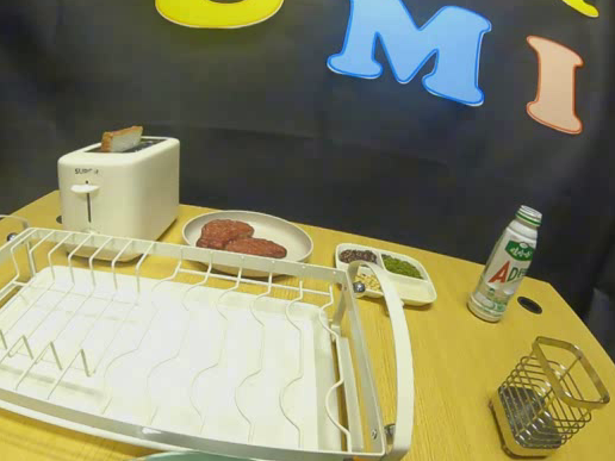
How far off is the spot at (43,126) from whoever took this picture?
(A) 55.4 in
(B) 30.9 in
B
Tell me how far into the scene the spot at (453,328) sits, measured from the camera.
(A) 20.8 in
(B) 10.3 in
A
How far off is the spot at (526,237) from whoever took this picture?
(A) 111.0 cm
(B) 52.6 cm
B
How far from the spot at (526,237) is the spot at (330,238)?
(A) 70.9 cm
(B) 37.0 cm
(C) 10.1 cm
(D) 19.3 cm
B
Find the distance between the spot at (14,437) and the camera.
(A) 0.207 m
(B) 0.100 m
A
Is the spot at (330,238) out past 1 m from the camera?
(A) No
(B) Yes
A
